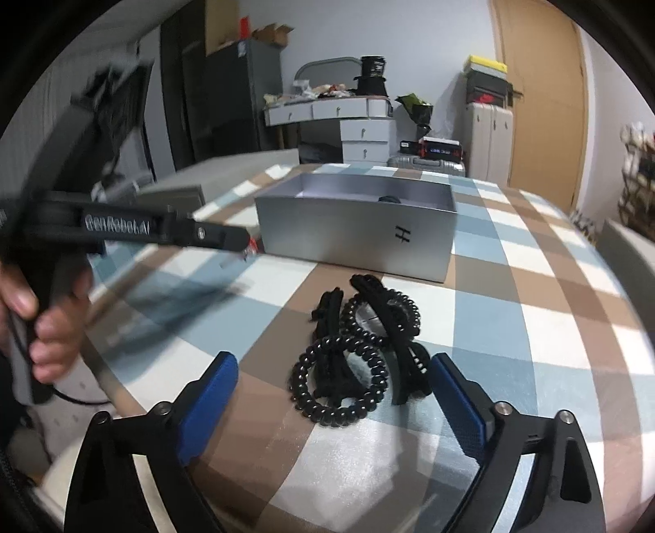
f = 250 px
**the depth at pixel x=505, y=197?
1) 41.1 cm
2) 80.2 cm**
1

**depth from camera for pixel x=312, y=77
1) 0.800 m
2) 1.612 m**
2

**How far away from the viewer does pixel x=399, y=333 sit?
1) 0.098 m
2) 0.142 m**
2

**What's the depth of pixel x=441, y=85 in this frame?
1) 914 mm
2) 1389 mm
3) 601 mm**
2

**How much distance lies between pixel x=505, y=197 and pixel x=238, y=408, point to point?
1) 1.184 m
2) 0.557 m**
2

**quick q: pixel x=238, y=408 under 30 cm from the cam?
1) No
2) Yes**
2

